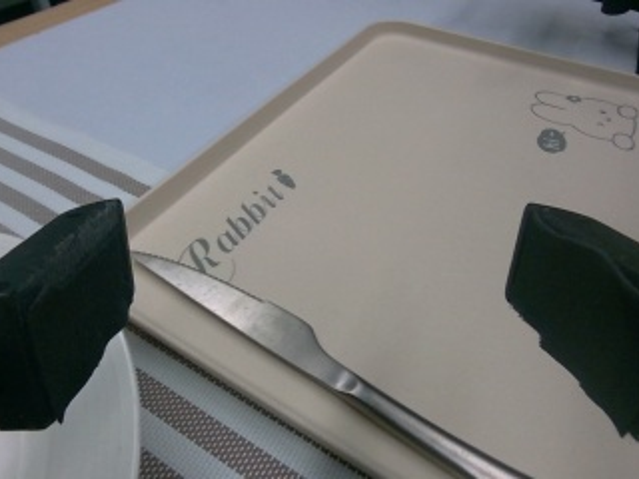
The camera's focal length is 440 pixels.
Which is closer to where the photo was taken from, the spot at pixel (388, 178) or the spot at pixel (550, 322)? the spot at pixel (550, 322)
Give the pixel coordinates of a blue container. This image doesn't seem to have a blue container in it.
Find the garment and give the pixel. I don't see the garment anywhere in the frame.
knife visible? yep
